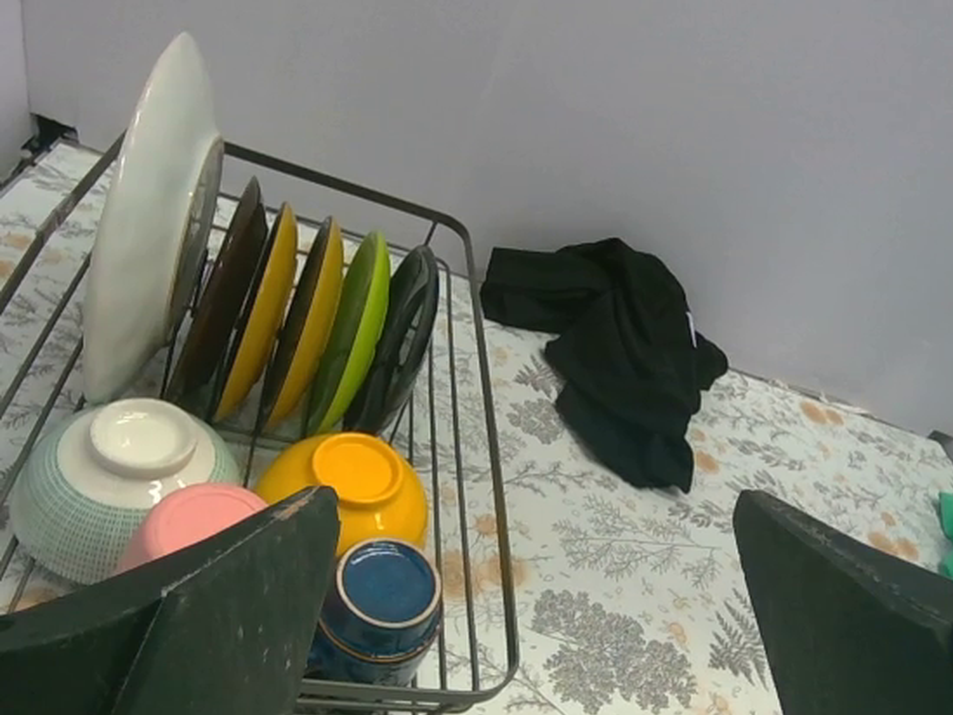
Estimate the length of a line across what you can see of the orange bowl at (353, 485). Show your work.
True size ≈ 9.7 cm
Edge pixels: (292, 446), (425, 547)
Size in pixels = sqrt((425 - 292)^2 + (547 - 446)^2) = 167 px
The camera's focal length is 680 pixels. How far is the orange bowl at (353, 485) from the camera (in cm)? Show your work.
Distance = focal length * true size / size in pixels = 680 * 9.7 / 167 = 39.5 cm
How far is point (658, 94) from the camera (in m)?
0.640
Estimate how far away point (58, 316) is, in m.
0.466
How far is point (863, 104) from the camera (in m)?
0.660
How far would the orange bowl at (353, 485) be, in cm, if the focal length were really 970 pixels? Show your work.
Distance = focal length * true size / size in pixels = 970 * 9.7 / 167 = 56.3 cm
